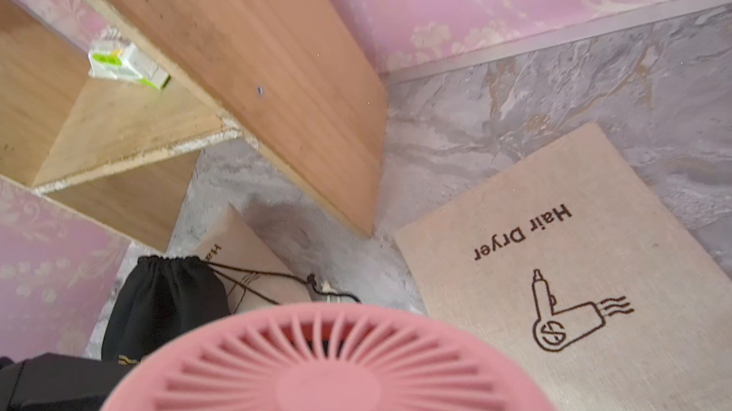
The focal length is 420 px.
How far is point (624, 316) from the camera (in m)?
0.313
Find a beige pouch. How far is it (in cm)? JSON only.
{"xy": [558, 263], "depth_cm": 35.5}
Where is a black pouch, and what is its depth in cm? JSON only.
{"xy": [170, 300], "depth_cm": 42.5}
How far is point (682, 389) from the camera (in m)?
0.279
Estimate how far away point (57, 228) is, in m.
0.737
